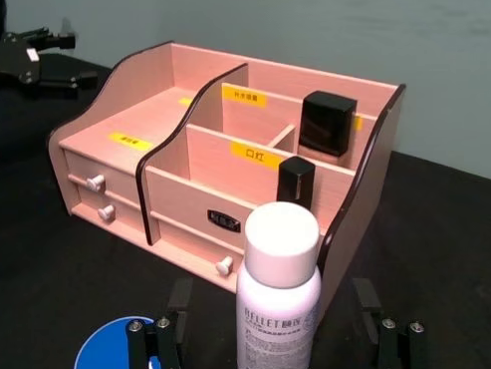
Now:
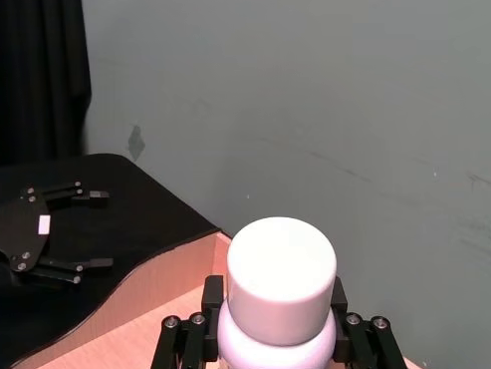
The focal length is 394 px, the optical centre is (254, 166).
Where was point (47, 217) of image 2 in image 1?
[33, 50]
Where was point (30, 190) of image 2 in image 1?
[9, 35]
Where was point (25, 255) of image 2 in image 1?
[28, 73]
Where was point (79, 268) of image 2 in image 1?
[73, 79]
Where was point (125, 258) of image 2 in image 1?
hidden
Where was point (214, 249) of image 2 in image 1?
[172, 58]
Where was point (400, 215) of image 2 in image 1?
[305, 15]
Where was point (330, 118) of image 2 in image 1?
out of view
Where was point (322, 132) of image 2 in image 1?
out of view
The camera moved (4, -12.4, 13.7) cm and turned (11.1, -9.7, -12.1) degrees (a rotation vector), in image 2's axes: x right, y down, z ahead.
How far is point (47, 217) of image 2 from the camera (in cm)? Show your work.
Same point in image 1: (33, 50)
Lens distortion: small
Without the rotation = (33, 50) rotated by (-11.1, 9.7, 12.1) degrees = (139, 102)
Disparity in y = 102 − 217 = -115 px
Pixels from centre = 102 − 166 = -64 px
Depth = (focal length × move down − pixels from centre × move ahead) ÷ disparity = (394 × (-12.4) − (-64) × 13.7) ÷ (-115) = (-4885.6 − (-876.8)) ÷ (-115) = -4008.8 ÷ (-115) = 34.9 cm
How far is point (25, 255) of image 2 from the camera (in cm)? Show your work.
Same point in image 1: (28, 73)
Lens distortion: small
Without the rotation = (28, 73) rotated by (-11.1, 9.7, 12.1) degrees = (129, 121)
Disparity in y = 121 − 255 = -134 px
Pixels from centre = 121 − 166 = -45 px
Depth = (focal length × move down − pixels from centre × move ahead) ÷ disparity = (394 × (-12.4) − (-45) × 13.7) ÷ (-134) = (-4885.6 − (-616.5)) ÷ (-134) = -4269.1 ÷ (-134) = 31.9 cm
